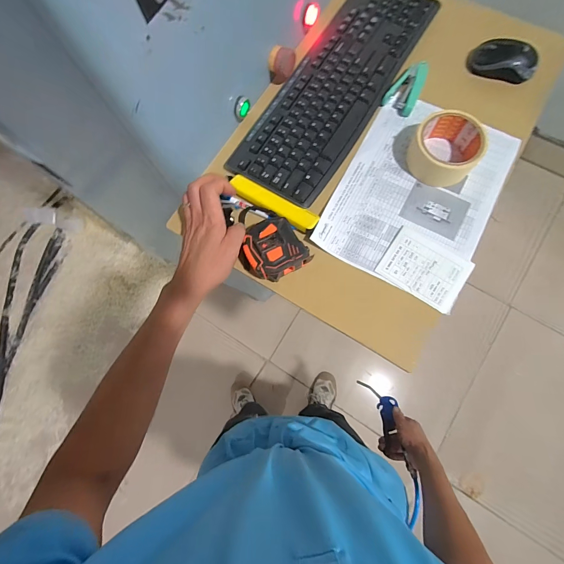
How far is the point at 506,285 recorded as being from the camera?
149.8 centimetres

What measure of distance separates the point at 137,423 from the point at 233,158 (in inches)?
14.90

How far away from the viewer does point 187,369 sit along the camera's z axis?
141.4 cm

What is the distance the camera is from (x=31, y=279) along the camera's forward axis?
5.179 feet

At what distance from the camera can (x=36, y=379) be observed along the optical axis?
4.858ft

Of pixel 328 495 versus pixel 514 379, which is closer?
pixel 328 495

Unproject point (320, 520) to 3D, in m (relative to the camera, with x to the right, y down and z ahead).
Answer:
(0.034, 0.209, 0.276)

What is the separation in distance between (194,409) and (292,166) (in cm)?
126.1

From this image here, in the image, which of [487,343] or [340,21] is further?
[487,343]

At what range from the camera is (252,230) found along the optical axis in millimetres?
418

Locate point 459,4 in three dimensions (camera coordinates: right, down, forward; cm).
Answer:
(29.8, -46.5, 52.7)

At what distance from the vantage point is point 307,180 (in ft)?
1.470

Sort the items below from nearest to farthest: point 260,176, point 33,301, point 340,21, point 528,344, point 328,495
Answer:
point 328,495, point 260,176, point 340,21, point 528,344, point 33,301

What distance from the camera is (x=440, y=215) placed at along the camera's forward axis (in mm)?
446

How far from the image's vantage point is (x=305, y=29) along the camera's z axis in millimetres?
524

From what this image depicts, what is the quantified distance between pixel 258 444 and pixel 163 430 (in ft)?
3.345

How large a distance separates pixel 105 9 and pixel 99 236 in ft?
4.997

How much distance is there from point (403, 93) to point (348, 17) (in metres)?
0.164

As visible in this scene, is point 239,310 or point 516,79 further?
point 239,310

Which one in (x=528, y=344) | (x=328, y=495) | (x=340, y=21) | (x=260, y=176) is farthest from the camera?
(x=528, y=344)

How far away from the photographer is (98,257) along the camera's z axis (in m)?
1.568

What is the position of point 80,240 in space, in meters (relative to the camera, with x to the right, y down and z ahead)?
(-1.020, -0.211, 1.590)
